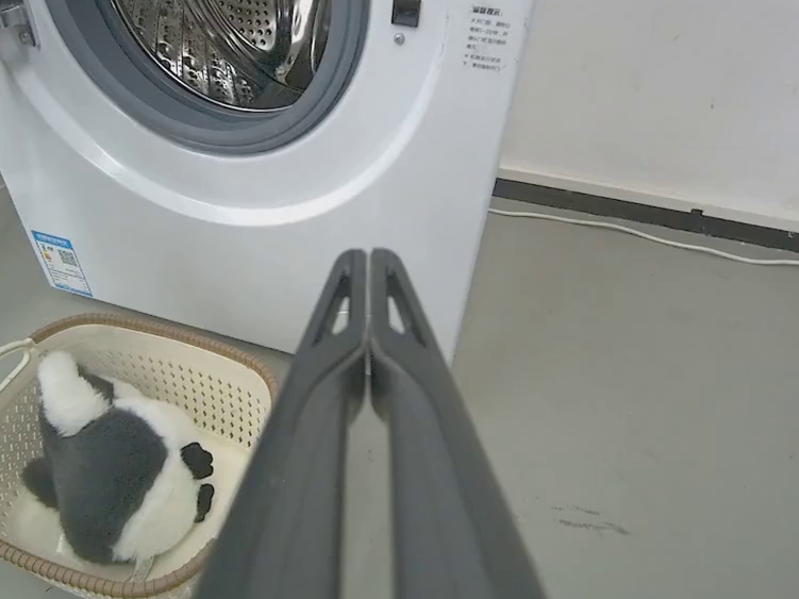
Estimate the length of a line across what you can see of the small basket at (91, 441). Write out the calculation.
Real size: about 25.3 cm
Endpoints: (34, 574), (144, 320)
Size in the image = sqrt((144 - 34)^2 + (574 - 320)^2) = 277 px
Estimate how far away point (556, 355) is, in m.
0.757
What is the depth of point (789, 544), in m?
0.548
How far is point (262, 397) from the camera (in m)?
0.541
